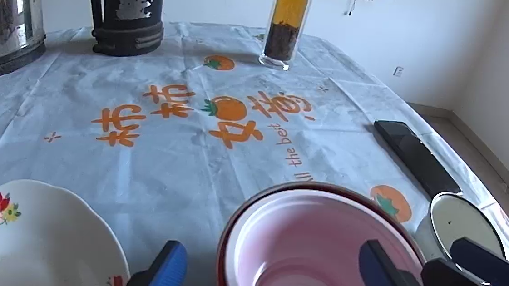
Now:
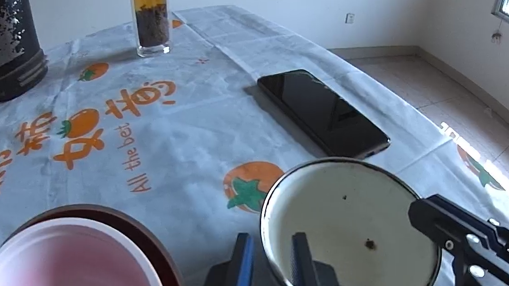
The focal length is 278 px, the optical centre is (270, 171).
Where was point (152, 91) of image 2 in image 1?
[292, 103]
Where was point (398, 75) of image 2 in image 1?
hidden
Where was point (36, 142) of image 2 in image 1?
[177, 110]
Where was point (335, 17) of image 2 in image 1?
[386, 67]
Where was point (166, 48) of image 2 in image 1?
[286, 66]
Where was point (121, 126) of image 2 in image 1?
[273, 125]
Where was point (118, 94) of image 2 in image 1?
[257, 94]
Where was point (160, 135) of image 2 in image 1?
[313, 144]
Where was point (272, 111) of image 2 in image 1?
[388, 150]
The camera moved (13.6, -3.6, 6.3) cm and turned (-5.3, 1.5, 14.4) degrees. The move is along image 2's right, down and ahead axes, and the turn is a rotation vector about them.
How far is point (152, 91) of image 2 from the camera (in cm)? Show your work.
Match in image 1: (292, 103)
Lens distortion: too large to triangulate
Depth ≈ 31.4 cm
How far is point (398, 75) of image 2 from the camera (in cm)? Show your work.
Match in image 1: hidden, so can't triangulate
Depth ≈ 234.1 cm
